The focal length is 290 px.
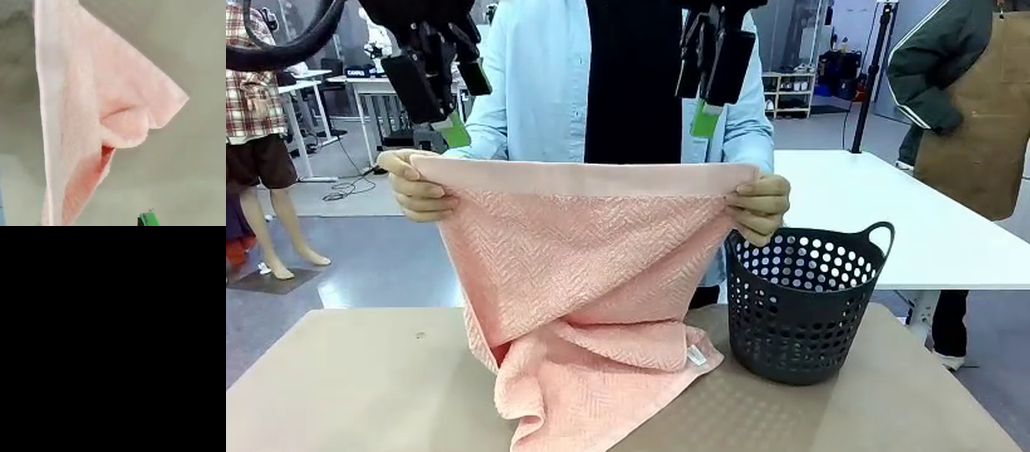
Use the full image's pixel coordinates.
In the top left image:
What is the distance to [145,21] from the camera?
1.847 feet

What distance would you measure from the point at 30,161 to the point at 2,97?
16.8 cm

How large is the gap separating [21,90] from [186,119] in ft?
1.20

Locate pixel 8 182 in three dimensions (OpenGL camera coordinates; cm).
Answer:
(-25.3, -17.1, -65.2)

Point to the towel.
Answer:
(68, 107)

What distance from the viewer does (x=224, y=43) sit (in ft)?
1.75

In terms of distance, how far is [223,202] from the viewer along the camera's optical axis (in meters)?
0.55

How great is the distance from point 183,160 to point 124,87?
0.623 ft

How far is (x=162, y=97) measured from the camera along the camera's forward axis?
1.860 ft

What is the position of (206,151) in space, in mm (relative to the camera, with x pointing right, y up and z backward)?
(192, -73, -556)

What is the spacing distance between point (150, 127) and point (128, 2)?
0.26 meters

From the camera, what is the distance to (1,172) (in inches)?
25.80

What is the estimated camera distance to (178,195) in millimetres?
573

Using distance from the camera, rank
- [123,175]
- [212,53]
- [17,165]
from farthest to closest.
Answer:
[17,165] > [123,175] > [212,53]

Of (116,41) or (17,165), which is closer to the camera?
(116,41)

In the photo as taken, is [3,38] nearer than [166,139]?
No

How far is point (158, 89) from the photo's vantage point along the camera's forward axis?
56.8 cm

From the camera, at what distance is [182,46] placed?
0.55 m
